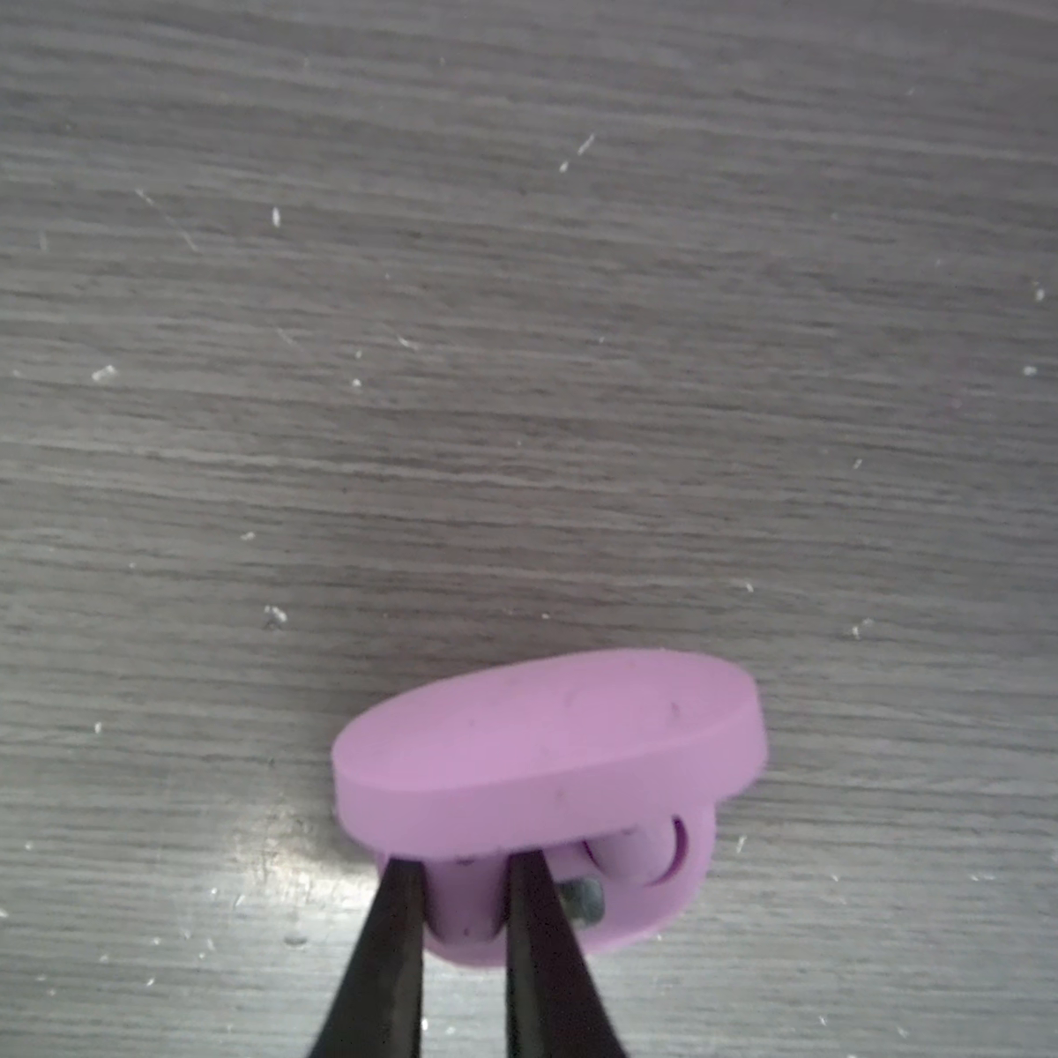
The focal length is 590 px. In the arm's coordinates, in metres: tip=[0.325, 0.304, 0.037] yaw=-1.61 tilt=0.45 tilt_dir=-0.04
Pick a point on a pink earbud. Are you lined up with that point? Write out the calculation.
Pink earbud: pixel (464, 908)
Where the gripper would land: (475, 871)
Error right in the image: about -0.001 m
Error up in the image: about 0.002 m
Image right, in the arm's axes = (cos(yaw), sin(yaw)) = (cos(-1.61), sin(-1.61)) = (-0.039, -0.999)
Image up, in the arm's axes = (-sin(yaw), cos(yaw)) = (0.999, -0.039)
Move = error right * image right + error up * image up = -0.001 * (-0.039, -0.999) + 0.002 * (0.999, -0.039) = (0.002, 0.001) m
New position = tip + move = (0.325, 0.304) + (0.002, 0.001) = (0.327, 0.305) m
Length of the move = sqrt(0.002^2 + 0.001^2) = 0.002 m
Lined up (within 0.02 m)? 0.002 < 0.02, so yes
